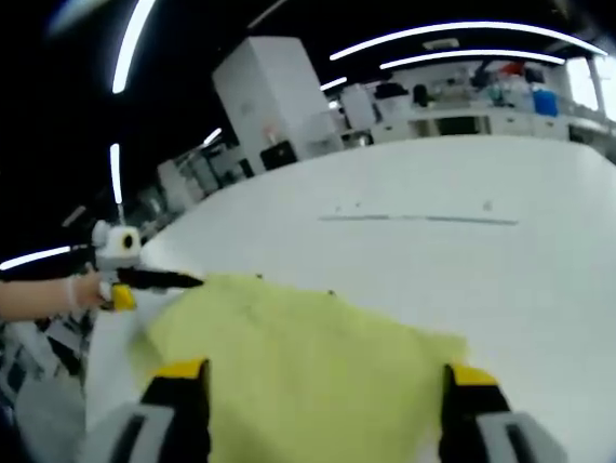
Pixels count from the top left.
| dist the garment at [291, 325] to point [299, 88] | 3.24 m |
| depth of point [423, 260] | 0.20 m |
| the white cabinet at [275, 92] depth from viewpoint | 2.40 m |
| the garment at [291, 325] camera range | 0.19 m |
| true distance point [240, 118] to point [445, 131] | 2.79 m |
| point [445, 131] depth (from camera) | 2.39 m |
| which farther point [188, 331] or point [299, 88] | point [299, 88] |
